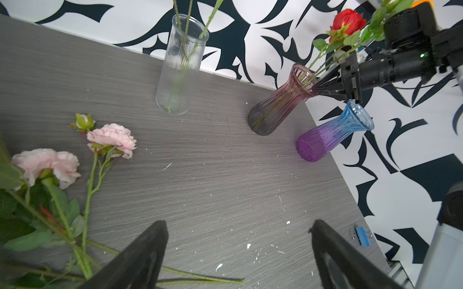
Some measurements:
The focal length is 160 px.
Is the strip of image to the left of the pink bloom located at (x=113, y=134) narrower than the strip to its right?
Yes
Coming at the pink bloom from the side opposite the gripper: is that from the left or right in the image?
Left
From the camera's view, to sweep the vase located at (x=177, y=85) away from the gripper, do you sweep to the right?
No
